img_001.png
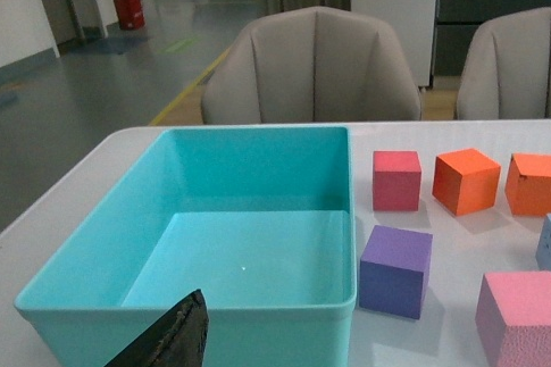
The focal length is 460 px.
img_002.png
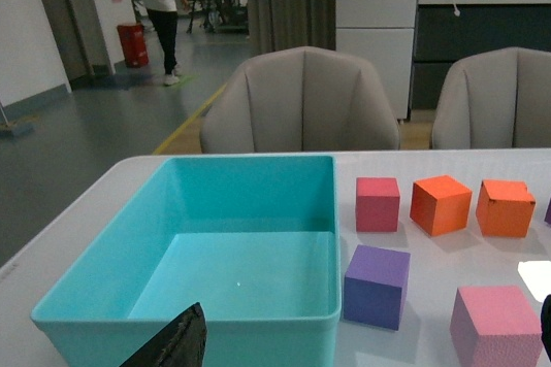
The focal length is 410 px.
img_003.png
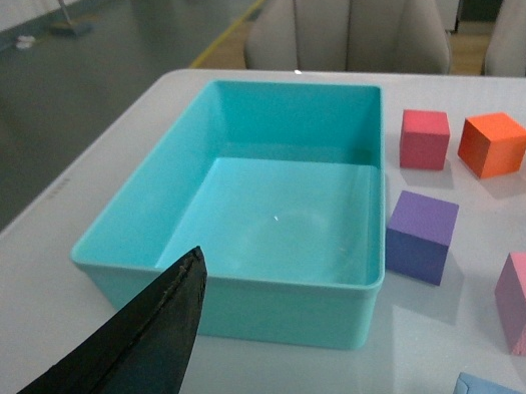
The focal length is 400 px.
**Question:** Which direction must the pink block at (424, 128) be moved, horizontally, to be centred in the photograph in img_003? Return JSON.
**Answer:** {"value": "left"}

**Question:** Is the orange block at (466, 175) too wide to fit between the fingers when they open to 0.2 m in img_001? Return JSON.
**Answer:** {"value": false}

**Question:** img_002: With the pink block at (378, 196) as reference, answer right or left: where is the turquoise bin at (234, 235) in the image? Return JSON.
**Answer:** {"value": "left"}

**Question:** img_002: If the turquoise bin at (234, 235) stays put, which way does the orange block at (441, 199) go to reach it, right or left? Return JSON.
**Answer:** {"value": "left"}

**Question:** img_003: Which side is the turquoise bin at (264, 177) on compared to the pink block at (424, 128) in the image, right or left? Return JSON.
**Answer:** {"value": "left"}

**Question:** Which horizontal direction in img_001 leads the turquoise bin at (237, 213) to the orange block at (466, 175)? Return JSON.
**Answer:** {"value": "right"}

